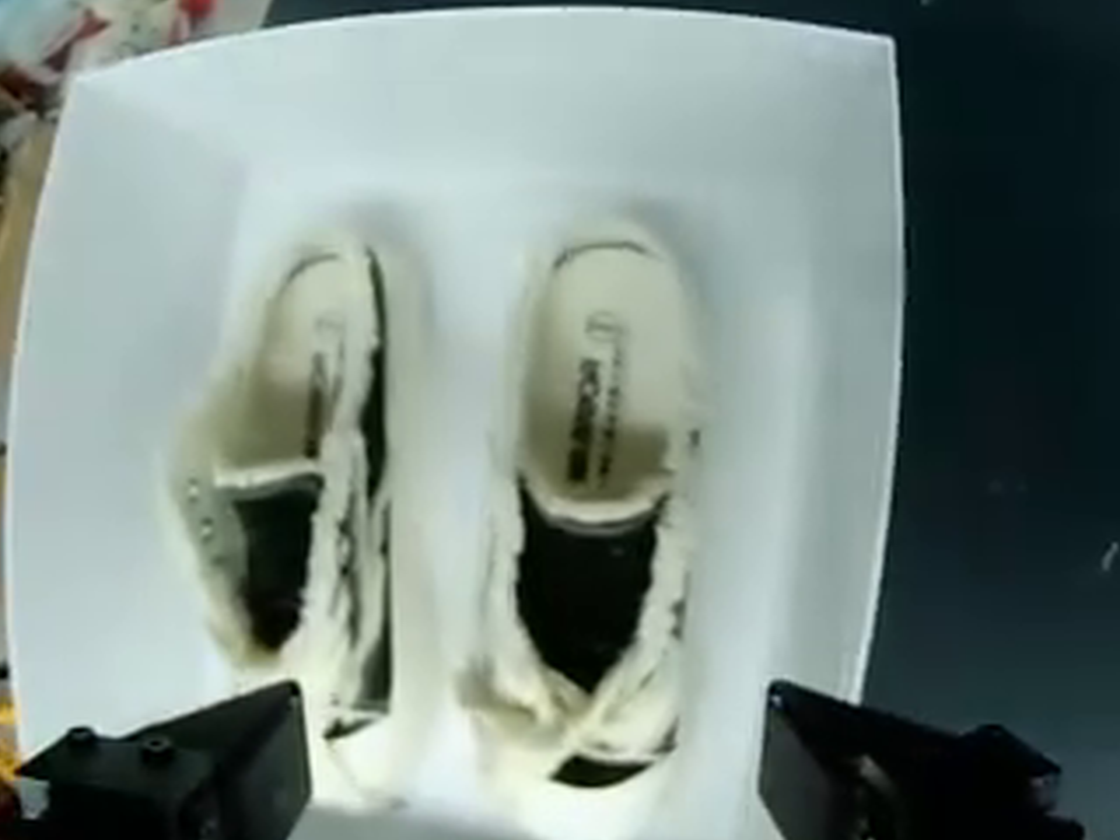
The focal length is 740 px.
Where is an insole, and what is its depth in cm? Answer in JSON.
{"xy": [607, 348], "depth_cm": 29.8}
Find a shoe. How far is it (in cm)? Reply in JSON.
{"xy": [575, 698], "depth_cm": 25.7}
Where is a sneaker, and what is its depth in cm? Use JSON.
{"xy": [288, 512], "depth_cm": 26.7}
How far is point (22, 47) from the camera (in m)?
1.091
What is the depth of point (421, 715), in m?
0.329
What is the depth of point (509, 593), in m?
0.246
